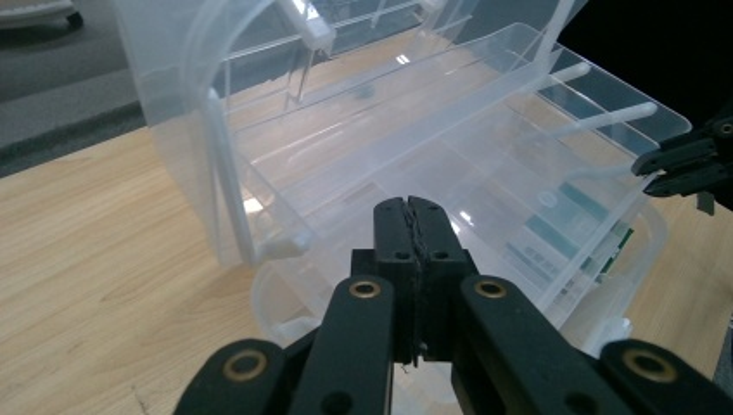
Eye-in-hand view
Query: How far is the surface at x=505, y=324 from me, looking through this camera (meters)? Format: JSON
Result: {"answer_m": 0.062}
Query: From where the camera stands, is the surface at x=369, y=268 or the surface at x=92, y=40 closer? Format: JSON
Result: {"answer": "surface at x=369, y=268"}
Query: Let me know the depth of the surface at x=158, y=248. Report lengths in meters. Format: JSON
Result: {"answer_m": 0.346}
Query: How much distance separates the camera from the surface at x=26, y=346 (meters)? Format: JSON
Result: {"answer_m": 0.282}
Query: Range to the surface at x=671, y=255 (meters)? Format: JSON
Result: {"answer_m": 0.427}
Query: distance from camera to the surface at x=47, y=296 (meters)? Format: JSON
Result: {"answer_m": 0.305}
